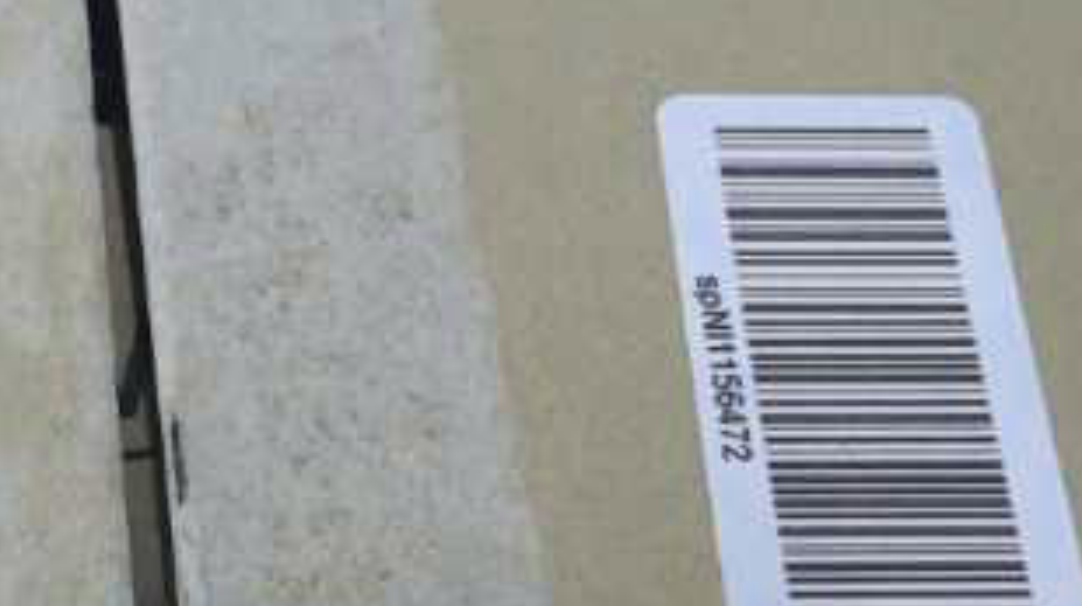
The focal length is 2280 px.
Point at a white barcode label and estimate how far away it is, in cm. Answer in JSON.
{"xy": [894, 520], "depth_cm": 16.9}
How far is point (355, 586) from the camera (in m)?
0.164
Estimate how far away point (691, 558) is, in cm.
16.7
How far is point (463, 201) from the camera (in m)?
0.181
